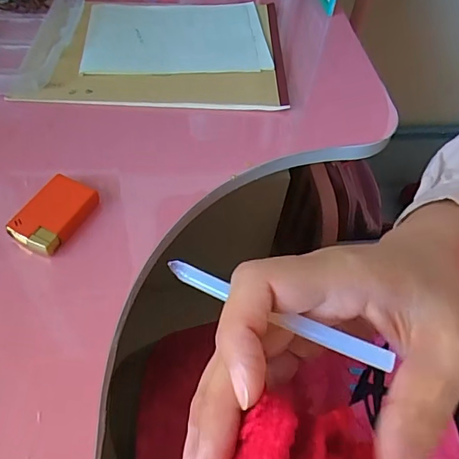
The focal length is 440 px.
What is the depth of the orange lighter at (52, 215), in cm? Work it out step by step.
Endpoints: (22, 246), (85, 184)
True size: about 6.2 cm
Size in pixels = sqrt((85 - 22)^2 + (246 - 184)^2) = 88 px
Distance = focal length * true size / size in pixels = 440 * 6.2 / 88 = 31.0 cm
